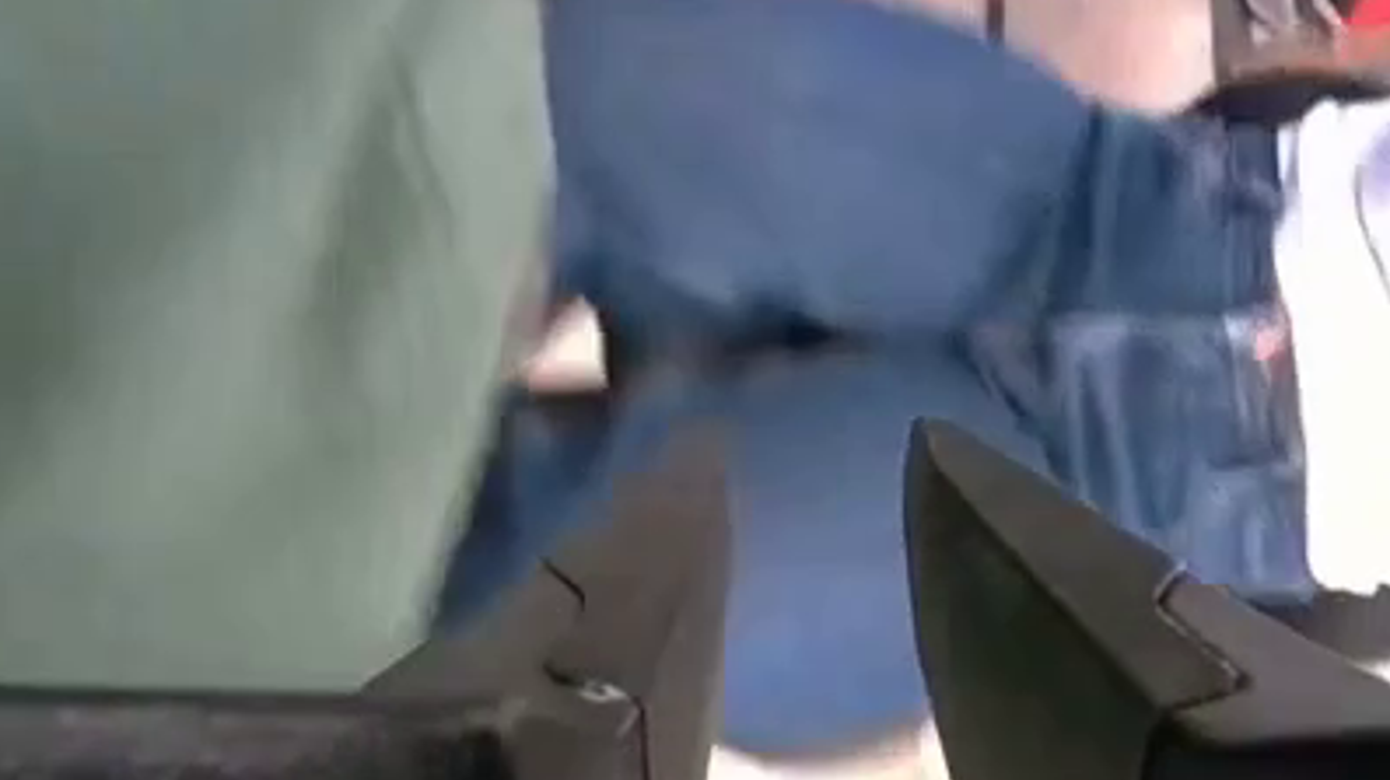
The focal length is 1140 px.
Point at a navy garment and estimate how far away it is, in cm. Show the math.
Position in the image: (845, 176)
Endpoints: (852, 744), (970, 33)
Size in pixels = √((970 - 852)² + (744 - 33)²) = 721 px
Actual size ≈ 40.0 cm
Depth = focal length · actual size / size in pixels = 1140 · 40.0 / 721 = 63.2 cm
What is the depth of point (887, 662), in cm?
54.1
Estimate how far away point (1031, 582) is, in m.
0.073
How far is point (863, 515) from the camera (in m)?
0.542
